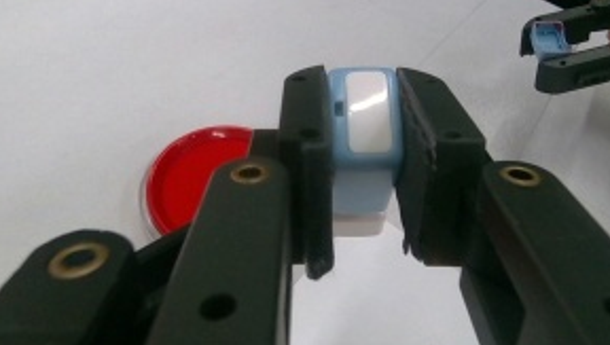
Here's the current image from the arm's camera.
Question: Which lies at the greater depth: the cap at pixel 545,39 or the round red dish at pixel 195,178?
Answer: cap

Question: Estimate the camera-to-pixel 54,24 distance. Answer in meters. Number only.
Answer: 0.282

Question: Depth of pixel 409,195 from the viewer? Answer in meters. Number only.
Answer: 0.094

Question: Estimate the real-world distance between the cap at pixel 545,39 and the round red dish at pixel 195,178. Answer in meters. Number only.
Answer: 0.205

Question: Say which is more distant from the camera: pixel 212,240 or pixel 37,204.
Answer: pixel 37,204

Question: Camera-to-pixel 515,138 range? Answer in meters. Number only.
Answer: 0.299

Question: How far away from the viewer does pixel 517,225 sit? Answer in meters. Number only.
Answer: 0.065

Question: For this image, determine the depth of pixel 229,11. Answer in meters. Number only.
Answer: 0.326

